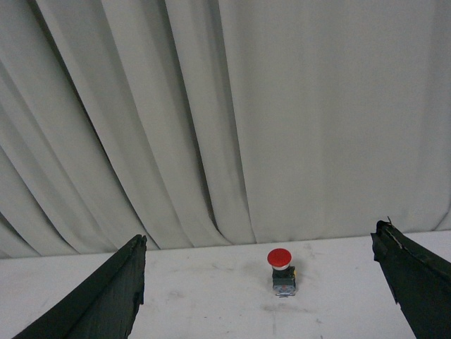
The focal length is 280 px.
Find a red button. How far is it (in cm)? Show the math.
Location: (279, 257)
Edges: (267, 257), (291, 257)
Apparent size = 291 − 267 = 24 px
Physical size ≈ 3.9 cm
Distance = focal length × physical size ÷ apparent size = 280 × 3.9 ÷ 24 = 45.5 cm
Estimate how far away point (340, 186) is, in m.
0.487
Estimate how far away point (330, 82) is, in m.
0.401
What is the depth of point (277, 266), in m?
0.455
